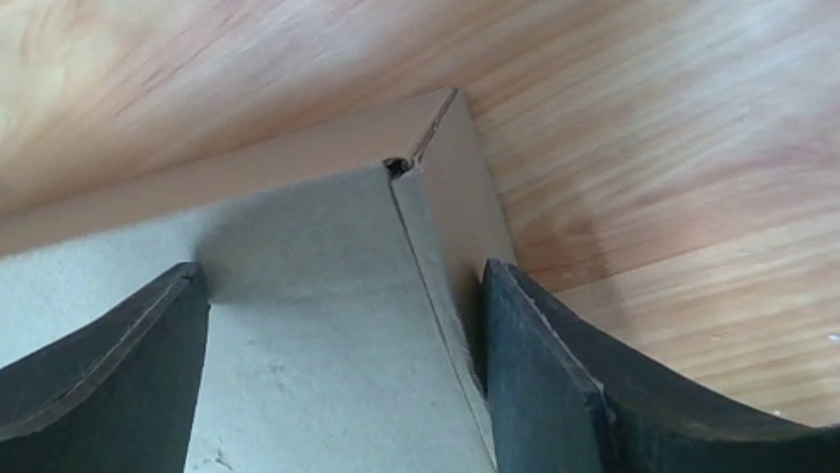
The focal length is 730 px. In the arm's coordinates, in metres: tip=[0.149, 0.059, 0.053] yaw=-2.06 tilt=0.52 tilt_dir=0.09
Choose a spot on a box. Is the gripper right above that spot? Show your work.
Box: at (337, 222)
Spot straight below the gripper: (308, 281)
Offset right in the picture ≈ 0.009 m
Offset up in the picture ≈ 0.019 m
Picture right, in the arm's axes = (cos(yaw), sin(yaw)) = (cos(-2.06), sin(-2.06)) = (-0.470, -0.883)
Picture up, in the arm's axes = (-sin(yaw), cos(yaw)) = (0.883, -0.470)
Move = offset right × picture right + offset up × picture up = 0.009 × (-0.470, -0.883) + 0.019 × (0.883, -0.470) = (0.013, -0.017) m
Target = tip + move = (0.149, 0.059) + (0.013, -0.017) = (0.162, 0.042) m
Distance to move = √(0.013² + (-0.017)²) = 0.021 m
Lined up (within 0.02 m)? 0.021 ≥ 0.02, so no
